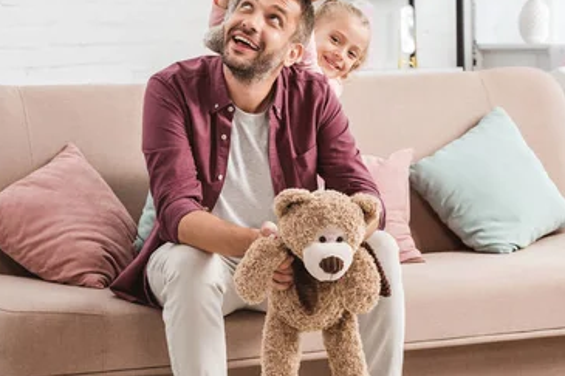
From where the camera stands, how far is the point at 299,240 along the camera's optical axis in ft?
7.65

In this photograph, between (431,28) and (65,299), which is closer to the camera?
(65,299)

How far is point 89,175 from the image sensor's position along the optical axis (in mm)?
3009

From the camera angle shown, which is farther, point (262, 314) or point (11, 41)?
point (11, 41)

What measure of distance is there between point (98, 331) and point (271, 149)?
52cm

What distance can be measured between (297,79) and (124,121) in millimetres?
581

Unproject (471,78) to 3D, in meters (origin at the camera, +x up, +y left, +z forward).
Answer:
(0.30, -0.52, 3.55)

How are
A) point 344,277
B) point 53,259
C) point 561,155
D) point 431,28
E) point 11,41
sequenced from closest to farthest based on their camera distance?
1. point 344,277
2. point 53,259
3. point 561,155
4. point 11,41
5. point 431,28

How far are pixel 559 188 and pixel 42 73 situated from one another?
7.08 feet

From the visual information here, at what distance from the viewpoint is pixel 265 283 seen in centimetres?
237

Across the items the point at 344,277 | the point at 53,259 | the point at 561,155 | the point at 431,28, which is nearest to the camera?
the point at 344,277

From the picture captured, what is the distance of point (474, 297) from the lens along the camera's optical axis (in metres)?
2.84

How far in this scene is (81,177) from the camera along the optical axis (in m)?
2.99

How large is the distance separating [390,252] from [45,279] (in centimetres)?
81

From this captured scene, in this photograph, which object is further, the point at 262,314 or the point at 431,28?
the point at 431,28

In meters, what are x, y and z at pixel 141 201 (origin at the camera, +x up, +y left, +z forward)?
(-0.03, 0.33, 3.09)

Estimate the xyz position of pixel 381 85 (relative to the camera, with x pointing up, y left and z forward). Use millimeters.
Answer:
(273, -265, 3444)

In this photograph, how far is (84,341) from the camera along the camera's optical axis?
8.47 feet

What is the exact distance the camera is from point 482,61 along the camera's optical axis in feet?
19.9

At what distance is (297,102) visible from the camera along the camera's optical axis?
2.75 metres

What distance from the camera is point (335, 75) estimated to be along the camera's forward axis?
324 cm

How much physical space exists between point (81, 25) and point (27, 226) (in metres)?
2.11

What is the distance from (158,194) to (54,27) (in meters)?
2.40
